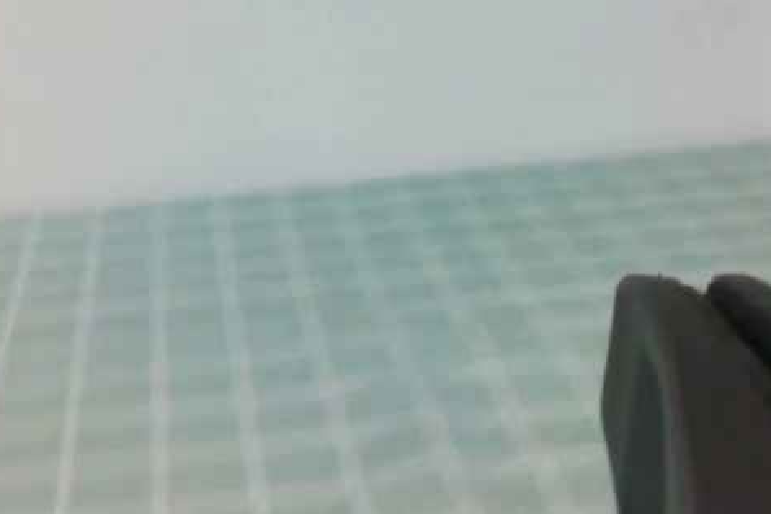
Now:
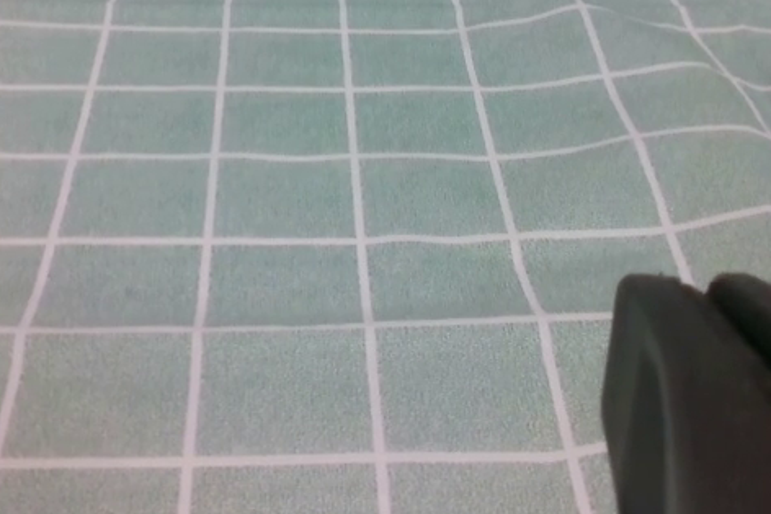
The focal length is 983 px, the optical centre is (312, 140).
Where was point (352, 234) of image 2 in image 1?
out of view
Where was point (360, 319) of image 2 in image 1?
out of view
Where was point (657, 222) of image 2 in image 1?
out of view
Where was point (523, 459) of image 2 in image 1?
out of view
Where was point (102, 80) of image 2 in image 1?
out of view
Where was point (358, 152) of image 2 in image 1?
out of view
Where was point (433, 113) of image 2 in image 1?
out of view
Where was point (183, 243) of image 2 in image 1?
out of view
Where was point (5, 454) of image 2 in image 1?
out of view
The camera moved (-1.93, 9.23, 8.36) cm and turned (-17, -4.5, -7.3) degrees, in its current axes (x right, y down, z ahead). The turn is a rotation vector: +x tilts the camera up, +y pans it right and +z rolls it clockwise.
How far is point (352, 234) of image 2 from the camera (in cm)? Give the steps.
Same point in image 1: out of view, so can't triangulate
Depth ≈ 28.4 cm
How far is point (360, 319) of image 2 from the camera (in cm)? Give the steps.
Same point in image 1: out of view, so can't triangulate
Depth ≈ 26.0 cm
